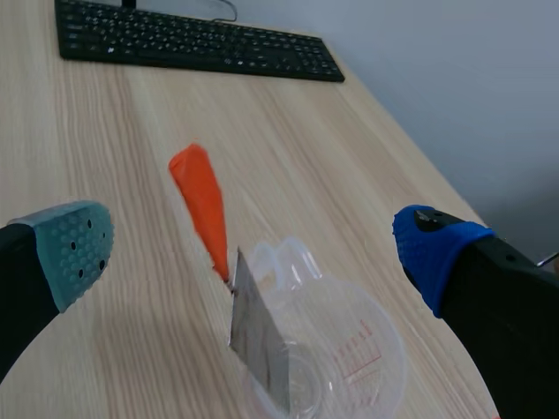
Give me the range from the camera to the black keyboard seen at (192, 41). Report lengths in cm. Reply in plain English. Roughly 48.0 centimetres.
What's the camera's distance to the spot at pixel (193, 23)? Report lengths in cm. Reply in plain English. Close to 50.9 centimetres.
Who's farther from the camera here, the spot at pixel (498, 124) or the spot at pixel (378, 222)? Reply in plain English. I think the spot at pixel (498, 124).
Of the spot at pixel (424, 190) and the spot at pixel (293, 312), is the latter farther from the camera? no
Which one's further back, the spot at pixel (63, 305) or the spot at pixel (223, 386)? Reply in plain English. The spot at pixel (223, 386) is deeper.
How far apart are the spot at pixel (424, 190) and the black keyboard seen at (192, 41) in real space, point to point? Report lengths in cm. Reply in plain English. It comes to 38.2 centimetres.
